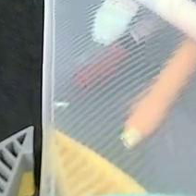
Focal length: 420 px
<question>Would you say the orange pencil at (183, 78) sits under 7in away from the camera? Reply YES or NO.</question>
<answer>NO</answer>
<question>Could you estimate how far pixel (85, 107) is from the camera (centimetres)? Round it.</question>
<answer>approx. 22cm</answer>
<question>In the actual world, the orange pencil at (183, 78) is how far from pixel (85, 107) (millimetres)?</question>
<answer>approx. 54mm</answer>
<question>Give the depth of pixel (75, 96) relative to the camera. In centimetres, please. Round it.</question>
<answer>approx. 22cm</answer>
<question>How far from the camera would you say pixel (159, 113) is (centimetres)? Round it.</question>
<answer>approx. 23cm</answer>
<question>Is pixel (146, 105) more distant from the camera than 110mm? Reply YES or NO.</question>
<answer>YES</answer>
